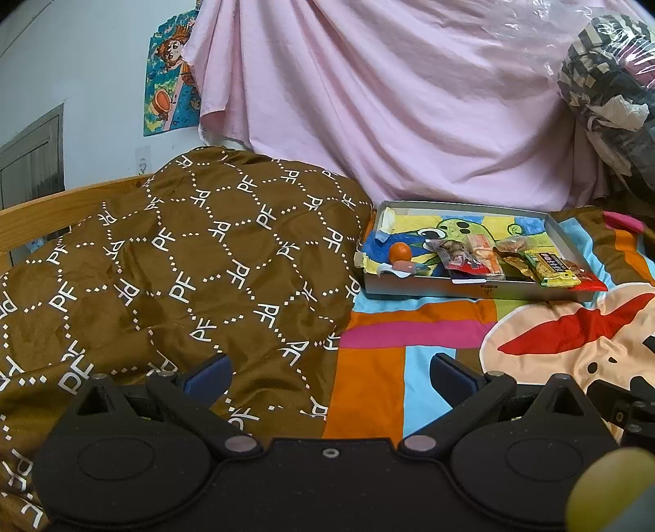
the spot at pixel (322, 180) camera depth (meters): 0.496
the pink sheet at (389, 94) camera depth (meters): 0.552
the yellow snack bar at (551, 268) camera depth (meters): 0.325
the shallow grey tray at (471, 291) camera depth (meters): 0.378
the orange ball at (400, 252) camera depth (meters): 0.443
